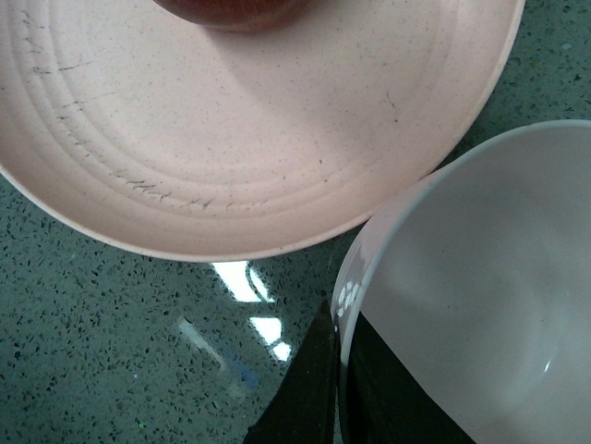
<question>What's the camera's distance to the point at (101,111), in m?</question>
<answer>0.166</answer>
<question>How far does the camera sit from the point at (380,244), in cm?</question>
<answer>8.1</answer>
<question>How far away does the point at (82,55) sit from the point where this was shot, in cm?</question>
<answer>16.8</answer>
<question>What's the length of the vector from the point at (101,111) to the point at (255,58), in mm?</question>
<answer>74</answer>
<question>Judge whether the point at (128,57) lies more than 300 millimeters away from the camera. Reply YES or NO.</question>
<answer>NO</answer>
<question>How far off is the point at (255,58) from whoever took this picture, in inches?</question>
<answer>6.4</answer>
